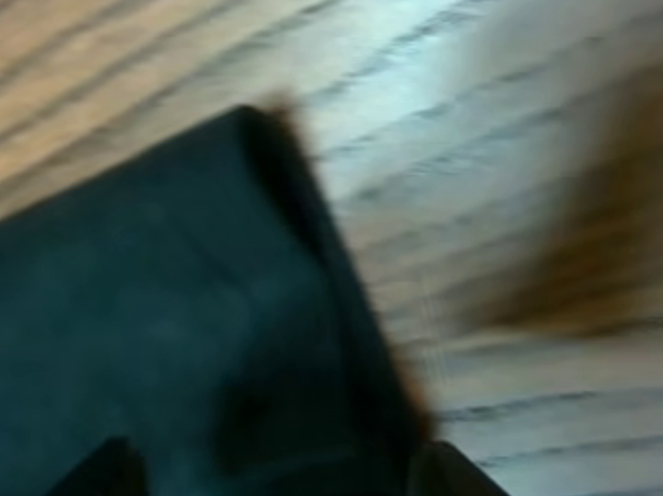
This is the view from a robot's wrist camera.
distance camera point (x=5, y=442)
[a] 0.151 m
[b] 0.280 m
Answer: a
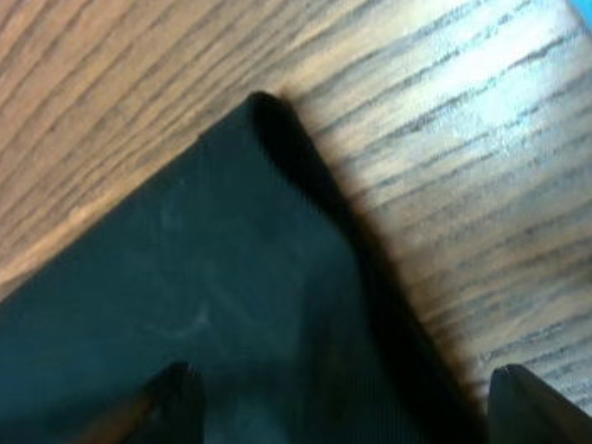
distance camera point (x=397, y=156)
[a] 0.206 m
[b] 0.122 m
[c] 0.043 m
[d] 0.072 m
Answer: b
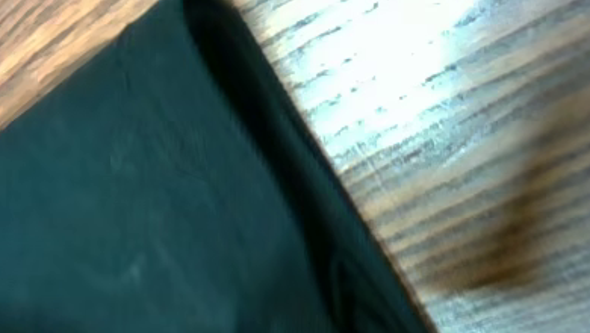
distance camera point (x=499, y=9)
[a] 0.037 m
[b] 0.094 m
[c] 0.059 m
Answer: b
